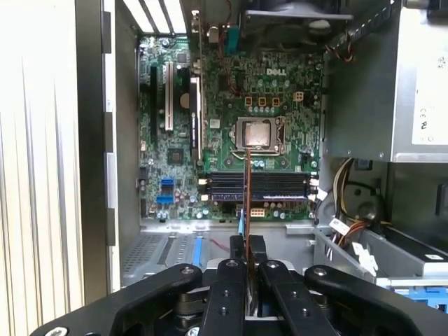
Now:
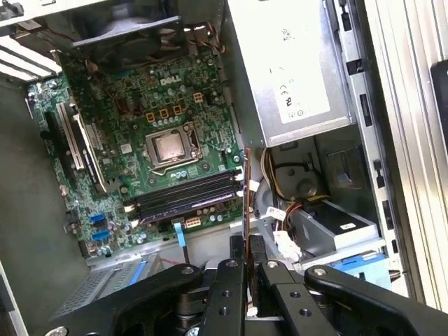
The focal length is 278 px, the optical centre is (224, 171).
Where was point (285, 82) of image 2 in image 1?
[426, 107]
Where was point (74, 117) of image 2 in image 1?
[192, 79]
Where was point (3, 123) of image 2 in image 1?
[122, 65]
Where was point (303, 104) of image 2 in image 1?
[436, 132]
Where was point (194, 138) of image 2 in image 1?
[282, 133]
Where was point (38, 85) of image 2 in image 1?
[152, 39]
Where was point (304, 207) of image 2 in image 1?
[373, 228]
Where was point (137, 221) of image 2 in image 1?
[207, 196]
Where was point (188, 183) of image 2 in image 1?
[264, 174]
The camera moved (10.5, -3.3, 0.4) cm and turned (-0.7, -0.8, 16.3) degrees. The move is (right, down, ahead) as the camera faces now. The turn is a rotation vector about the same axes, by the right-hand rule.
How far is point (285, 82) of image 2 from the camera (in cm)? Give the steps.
Match in image 1: (426, 107)
Lens distortion: small
Without the rotation = (426, 107) rotated by (0.7, 0.8, -16.3) degrees = (406, 47)
Disparity in x = 406 - 285 = 121 px
Pixels from centre = 406 - 224 = 182 px
Depth = (focal length * move right - pixels from centre * move ahead) / disparity = (278 * 10.5 - 182 * 0.4) / 121 = (2919 - 72.8) / 121 = 2846.2 / 121 = 23.5 cm
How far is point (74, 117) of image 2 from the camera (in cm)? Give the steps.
Match in image 1: (192, 79)
Lens distortion: small
Without the rotation = (192, 79) rotated by (0.7, 0.8, -16.3) degrees = (171, 88)
Disparity in x = 171 - 74 = 97 px
Pixels from centre = 171 - 224 = -53 px
Depth = (focal length * move right - pixels from centre * move ahead) / disparity = (278 * 10.5 - (-53) * 0.4) / 97 = (2919 - (-21.2)) / 97 = 2940.2 / 97 = 30.3 cm
